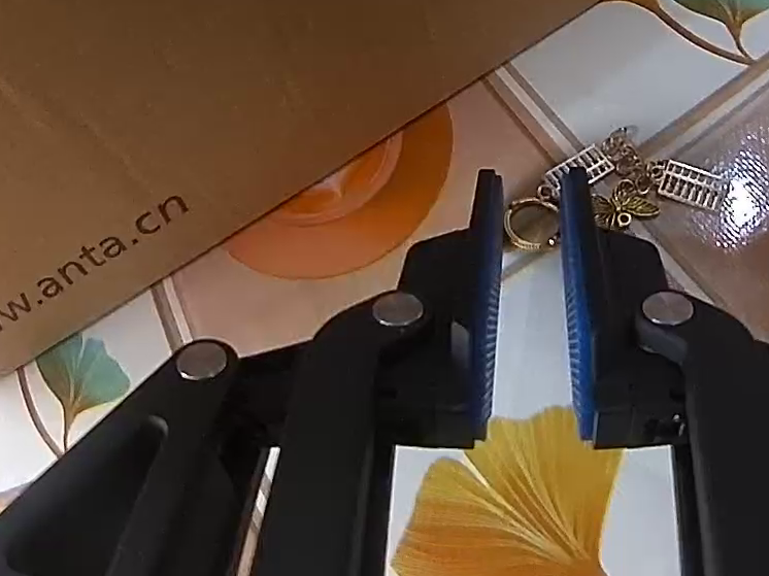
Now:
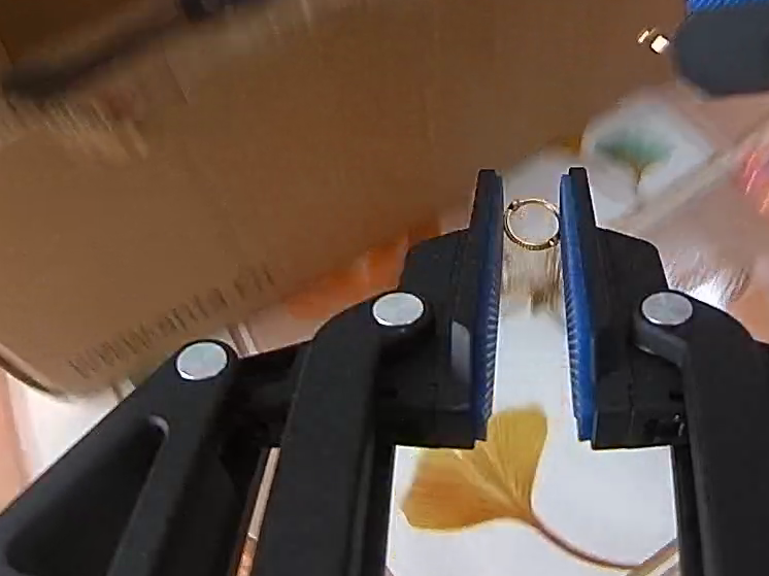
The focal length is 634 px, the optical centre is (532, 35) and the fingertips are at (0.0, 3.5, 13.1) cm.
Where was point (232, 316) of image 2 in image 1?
[150, 268]
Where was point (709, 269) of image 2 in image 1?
out of view
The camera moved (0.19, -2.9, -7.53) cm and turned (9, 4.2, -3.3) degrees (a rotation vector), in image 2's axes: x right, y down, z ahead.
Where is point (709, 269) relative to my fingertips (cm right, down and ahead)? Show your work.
Match in image 1: out of view, so can't triangulate
Estimated depth ≈ 20.8 cm
Right of the camera ≈ 6.3 cm
Down from the camera ≈ 8.3 cm
From the fingertips = (right, down, depth) - fingertips = (6.3, 8.3, 20.8) - (0.0, 3.5, 13.1) = (6.3, 4.8, 7.7) cm
Would closing now pinch that exact spot? no
